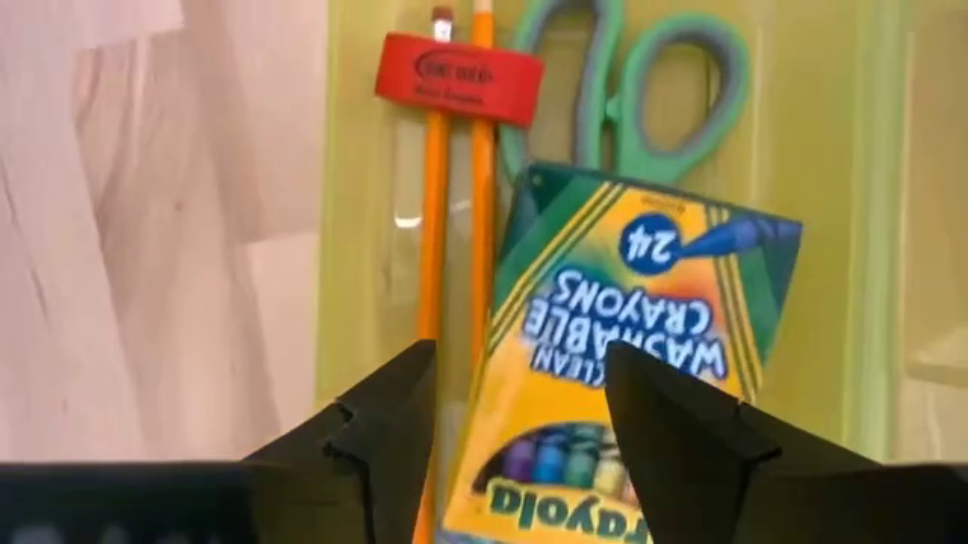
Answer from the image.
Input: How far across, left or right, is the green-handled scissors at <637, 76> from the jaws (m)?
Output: Right by 0.039 meters.
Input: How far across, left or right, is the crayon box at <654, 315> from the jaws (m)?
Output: Right by 0.034 meters.
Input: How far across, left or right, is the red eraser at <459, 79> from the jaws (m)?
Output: Left by 0.017 meters.
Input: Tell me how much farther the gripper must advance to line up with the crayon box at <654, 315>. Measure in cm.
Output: About 1.7 centimeters.
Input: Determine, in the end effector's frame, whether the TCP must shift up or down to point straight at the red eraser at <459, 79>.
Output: Up.
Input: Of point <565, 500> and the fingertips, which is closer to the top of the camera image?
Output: The fingertips.
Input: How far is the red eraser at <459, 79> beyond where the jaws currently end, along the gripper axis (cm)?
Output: About 6.3 centimeters.
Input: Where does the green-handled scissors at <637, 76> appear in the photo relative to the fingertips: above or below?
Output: Above.
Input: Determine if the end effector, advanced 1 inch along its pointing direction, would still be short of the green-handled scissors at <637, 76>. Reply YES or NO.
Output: YES.
